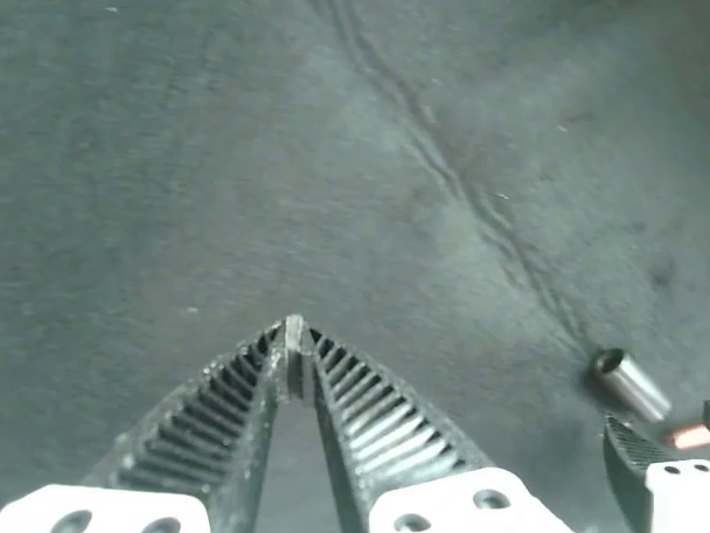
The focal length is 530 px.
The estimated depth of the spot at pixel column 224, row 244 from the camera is 21.5 centimetres.
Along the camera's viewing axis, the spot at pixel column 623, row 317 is 25.0 centimetres out.
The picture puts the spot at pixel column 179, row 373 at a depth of 21.1 centimetres.
